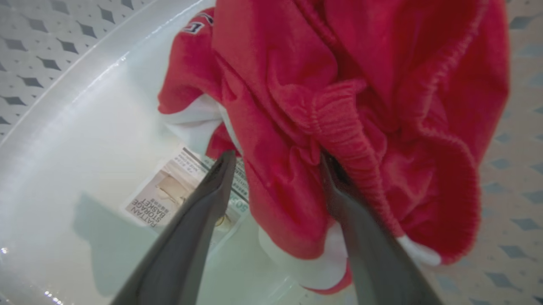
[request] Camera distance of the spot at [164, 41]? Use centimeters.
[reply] 12.9 cm.
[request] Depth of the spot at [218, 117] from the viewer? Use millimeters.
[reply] 98 mm.
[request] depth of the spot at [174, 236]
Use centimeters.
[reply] 6.2 cm.
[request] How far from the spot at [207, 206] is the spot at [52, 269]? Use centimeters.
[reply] 13.1 cm.
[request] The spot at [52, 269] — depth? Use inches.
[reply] 4.6 in.
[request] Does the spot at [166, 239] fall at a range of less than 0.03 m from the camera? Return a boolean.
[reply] False
